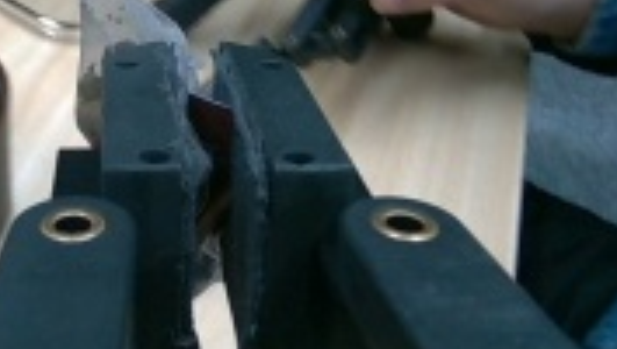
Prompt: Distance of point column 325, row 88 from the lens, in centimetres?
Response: 39.9

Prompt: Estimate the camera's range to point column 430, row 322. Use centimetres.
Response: 6.7

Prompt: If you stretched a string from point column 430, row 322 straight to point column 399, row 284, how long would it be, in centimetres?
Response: 0.5

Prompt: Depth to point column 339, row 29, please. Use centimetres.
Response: 33.8

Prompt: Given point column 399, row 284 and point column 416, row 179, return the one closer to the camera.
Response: point column 399, row 284

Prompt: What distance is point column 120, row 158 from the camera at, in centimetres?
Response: 8.4

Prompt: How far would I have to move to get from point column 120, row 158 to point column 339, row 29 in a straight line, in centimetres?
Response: 26.4

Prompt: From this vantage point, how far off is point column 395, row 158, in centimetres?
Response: 37.6

